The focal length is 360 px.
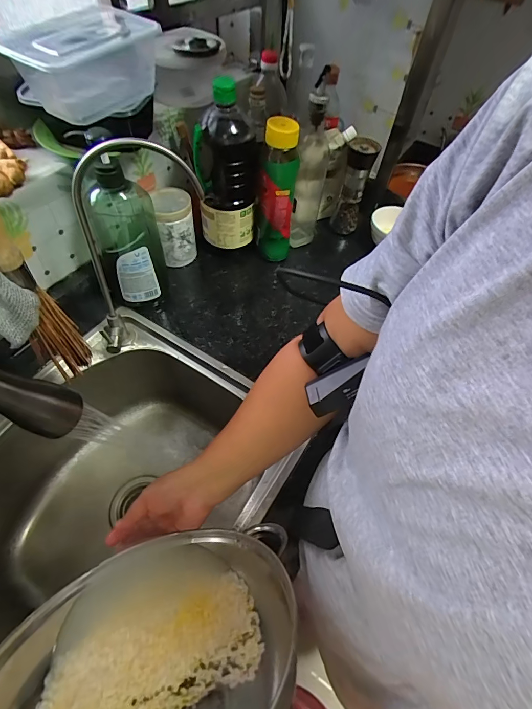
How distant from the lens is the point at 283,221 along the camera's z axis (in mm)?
672

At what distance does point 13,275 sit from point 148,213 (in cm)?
33.4

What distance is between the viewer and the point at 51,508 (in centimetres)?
58.8

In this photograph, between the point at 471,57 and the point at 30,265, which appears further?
the point at 471,57

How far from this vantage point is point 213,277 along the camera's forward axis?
2.329 ft

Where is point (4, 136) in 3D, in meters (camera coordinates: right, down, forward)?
(-0.379, -0.315, 0.522)

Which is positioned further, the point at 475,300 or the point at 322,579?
the point at 322,579

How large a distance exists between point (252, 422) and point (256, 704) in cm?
23.1

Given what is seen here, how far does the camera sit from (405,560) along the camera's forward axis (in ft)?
0.663

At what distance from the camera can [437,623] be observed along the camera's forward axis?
167mm

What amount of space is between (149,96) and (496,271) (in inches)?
20.10

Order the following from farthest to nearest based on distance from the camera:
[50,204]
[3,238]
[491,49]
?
[491,49]
[50,204]
[3,238]

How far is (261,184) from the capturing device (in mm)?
637

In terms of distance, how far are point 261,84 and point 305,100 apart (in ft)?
0.304

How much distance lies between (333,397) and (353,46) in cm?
79.9

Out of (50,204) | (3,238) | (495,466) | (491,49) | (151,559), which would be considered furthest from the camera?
(491,49)

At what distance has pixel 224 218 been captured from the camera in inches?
26.05

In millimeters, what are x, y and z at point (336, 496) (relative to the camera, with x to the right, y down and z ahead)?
(56, 114, 288)

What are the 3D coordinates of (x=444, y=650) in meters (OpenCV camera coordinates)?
(0.081, 0.135, 0.164)

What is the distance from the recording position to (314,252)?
785mm

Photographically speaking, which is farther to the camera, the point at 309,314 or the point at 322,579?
the point at 309,314

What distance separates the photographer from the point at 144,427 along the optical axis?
2.361ft

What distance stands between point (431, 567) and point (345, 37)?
3.001ft
